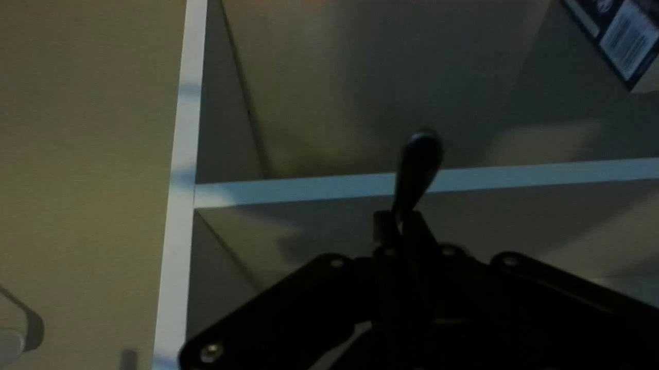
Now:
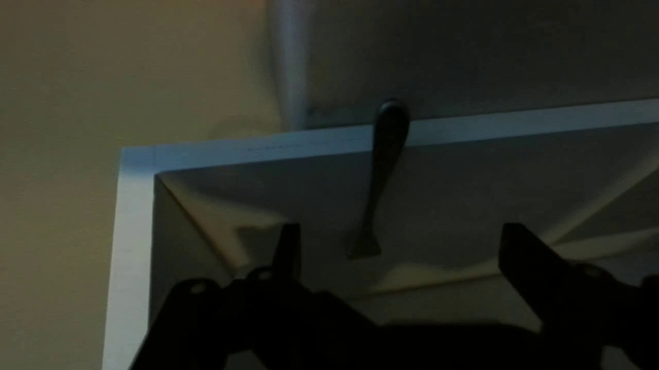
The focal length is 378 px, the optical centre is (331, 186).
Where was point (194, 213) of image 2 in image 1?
[229, 16]
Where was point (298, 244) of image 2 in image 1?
on the gripper
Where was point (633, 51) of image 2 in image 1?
out of view
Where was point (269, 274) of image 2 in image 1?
on the gripper
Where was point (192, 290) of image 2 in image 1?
on the gripper
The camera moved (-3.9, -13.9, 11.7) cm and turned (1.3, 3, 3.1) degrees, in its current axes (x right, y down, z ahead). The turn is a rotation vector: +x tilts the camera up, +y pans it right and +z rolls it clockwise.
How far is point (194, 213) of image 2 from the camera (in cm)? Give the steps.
Match in image 1: (229, 16)
Lens distortion: small
With the camera's turn undone = (229, 16) rotated by (-1.3, -3, -3.1) degrees = (200, 30)
Disparity in y = 30 - 213 = -183 px
Pixels from centre = 30 - 186 = -156 px
Depth = (focal length × move down - pixels from centre × move ahead) / disparity = (378 × (-13.9) - (-156) × 11.7) / (-183) = (-5254.2 - (-1825.2)) / (-183) = -3429 / (-183) = 18.7 cm
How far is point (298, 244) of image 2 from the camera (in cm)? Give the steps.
Match in image 1: it moves with the camera, so can't triangulate
Depth ≈ 14.4 cm
